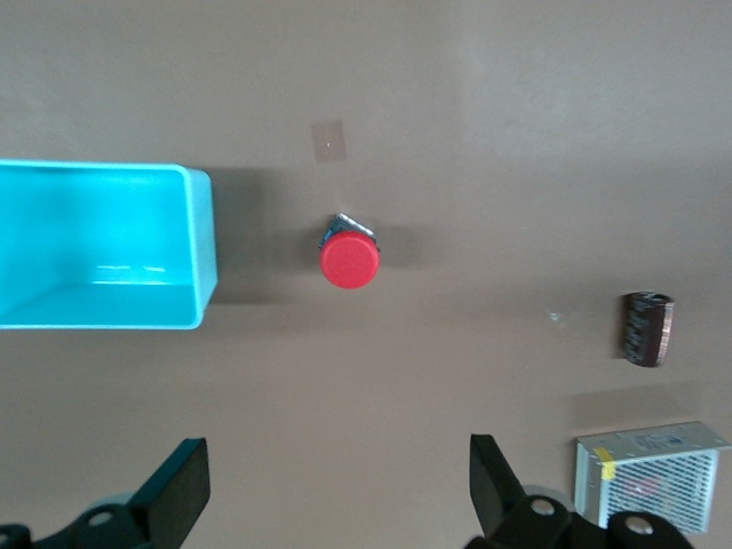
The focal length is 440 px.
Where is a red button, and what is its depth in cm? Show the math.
Location: (349, 254)
Opposite edges: (320, 260), (379, 260)
Apparent size = 379 − 320 = 59 px
Actual size ≈ 3.8 cm
Distance from the camera = focal length × actual size / apparent size = 440 × 3.8 / 59 = 28.3 cm
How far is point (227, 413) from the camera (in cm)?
39.6
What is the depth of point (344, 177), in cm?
34.5
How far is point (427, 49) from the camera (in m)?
0.323
